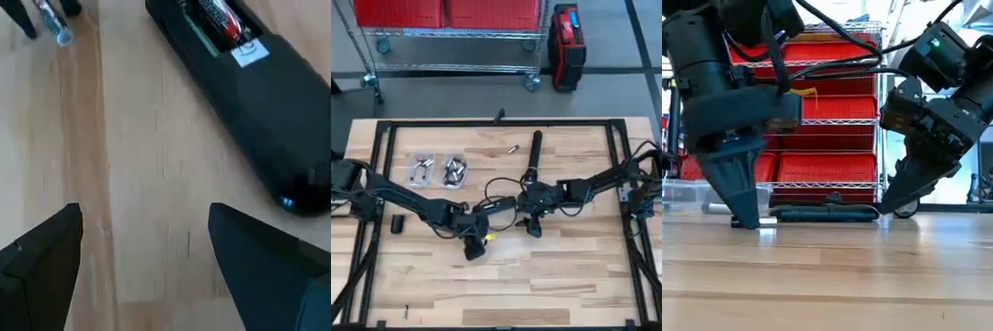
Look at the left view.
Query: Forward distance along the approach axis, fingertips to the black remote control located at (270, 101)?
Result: 0.8 in
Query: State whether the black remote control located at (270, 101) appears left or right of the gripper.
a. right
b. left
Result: a
